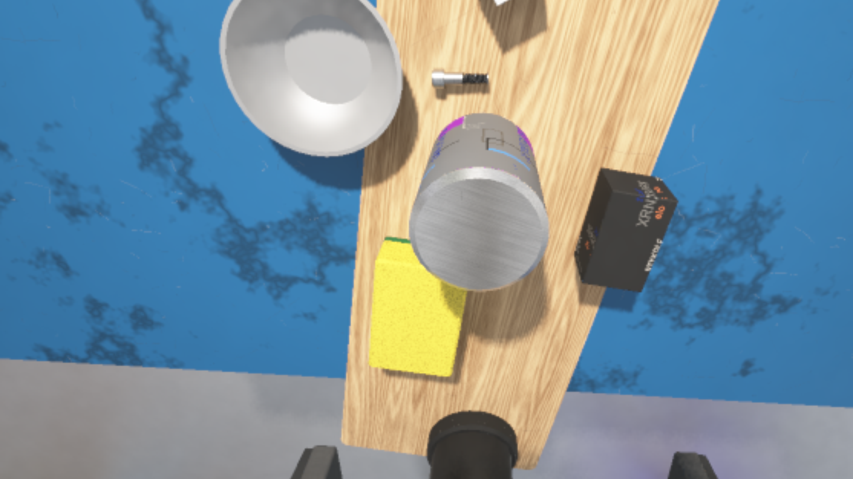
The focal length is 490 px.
After a 0.059 meters push forward along its pointing axis, is the end effector still shy of the can? Return a boolean. true
Is the bowl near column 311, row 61 inside 0.5 meters of the manipulator's finger tips? Return a boolean. true
Right or left: which way to slide the gripper toward the box near column 624, row 230? right
In the end effector's frame, what displacement reaches the bolt? Give it in m. No need to be exact. left 0.03 meters, up 0.08 meters, forward 0.23 meters
Robot, is the sponge near column 412, row 314 under 0.1 meters from your finger tips? Return a boolean. false
Aligning with the can. Lateral correction? Vertical correction? Give it in m. No need to be exact. left 0.01 meters, up 0.03 meters
